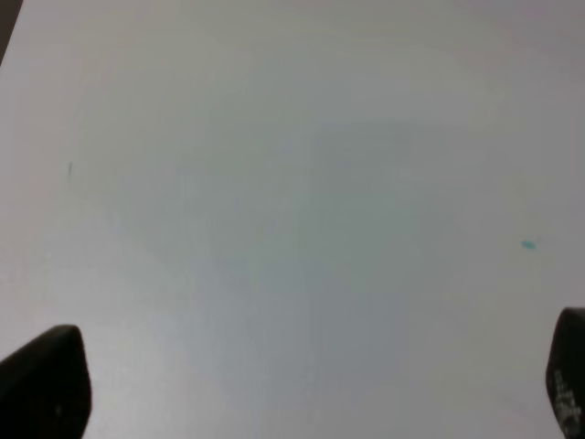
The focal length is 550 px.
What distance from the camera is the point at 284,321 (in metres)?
0.359

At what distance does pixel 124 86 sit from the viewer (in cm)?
46.3

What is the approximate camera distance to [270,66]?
1.565 feet

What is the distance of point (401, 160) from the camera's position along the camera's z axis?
426mm

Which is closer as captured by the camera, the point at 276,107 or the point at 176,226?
the point at 176,226

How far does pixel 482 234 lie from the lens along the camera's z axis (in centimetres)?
39.3

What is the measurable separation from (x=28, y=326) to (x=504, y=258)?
1.036 ft

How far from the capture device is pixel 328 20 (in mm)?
507

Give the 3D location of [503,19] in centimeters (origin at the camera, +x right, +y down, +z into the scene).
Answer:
(19.2, -17.9, 50.9)

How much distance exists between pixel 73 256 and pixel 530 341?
30.5cm

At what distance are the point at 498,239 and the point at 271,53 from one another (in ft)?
0.803

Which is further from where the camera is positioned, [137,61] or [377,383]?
[137,61]

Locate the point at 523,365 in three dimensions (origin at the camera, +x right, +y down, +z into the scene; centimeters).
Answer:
(14.3, 9.1, 34.6)

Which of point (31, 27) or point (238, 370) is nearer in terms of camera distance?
point (238, 370)

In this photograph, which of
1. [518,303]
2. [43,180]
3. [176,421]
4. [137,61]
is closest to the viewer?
[176,421]

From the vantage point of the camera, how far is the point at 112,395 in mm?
334

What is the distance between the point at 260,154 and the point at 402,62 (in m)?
0.155

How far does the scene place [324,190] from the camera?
41.2 cm

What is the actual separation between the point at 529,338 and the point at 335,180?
0.169m

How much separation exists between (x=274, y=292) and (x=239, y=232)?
52 millimetres

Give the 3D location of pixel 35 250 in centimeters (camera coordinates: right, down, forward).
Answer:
(-17.5, 2.2, 38.3)

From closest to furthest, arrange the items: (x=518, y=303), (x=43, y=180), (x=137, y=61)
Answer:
(x=518, y=303) < (x=43, y=180) < (x=137, y=61)

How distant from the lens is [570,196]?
41.0 centimetres
